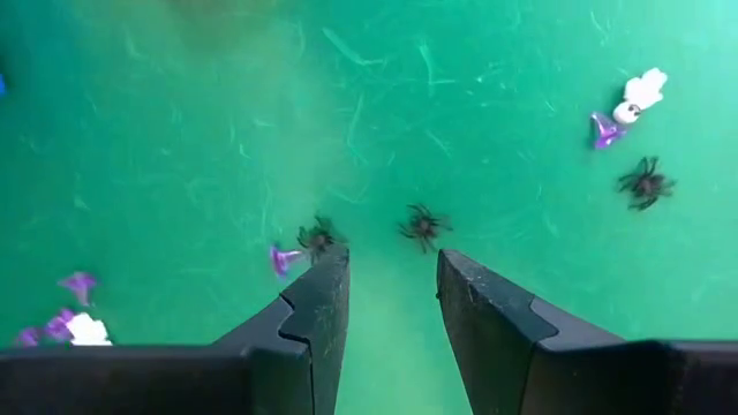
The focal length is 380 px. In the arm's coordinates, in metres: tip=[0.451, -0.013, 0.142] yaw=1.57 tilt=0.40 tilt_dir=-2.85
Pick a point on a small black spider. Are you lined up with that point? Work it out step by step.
Small black spider: at (426, 225)
Going straight down, the gripper lands at: (408, 239)
Offset right in the image ≈ 0.011 m
Offset up in the image ≈ 0.009 m
Image right, in the arm's axes = (cos(yaw), sin(yaw)) = (cos(1.57), sin(1.57)) = (0.001, 1.000)
Image up, in the arm's axes = (-sin(yaw), cos(yaw)) = (-1.000, 0.001)
Move = offset right × image right + offset up × image up = 0.011 × (0.001, 1.000) + 0.009 × (-1.000, 0.001) = (-0.009, 0.011) m
Target = tip + move = (0.451, -0.013) + (-0.009, 0.011) = (0.442, -0.002) m
Length of the move = √((-0.009)² + 0.011²) = 0.014 m
Lined up (within 0.02 m)? 0.014 < 0.02, so yes
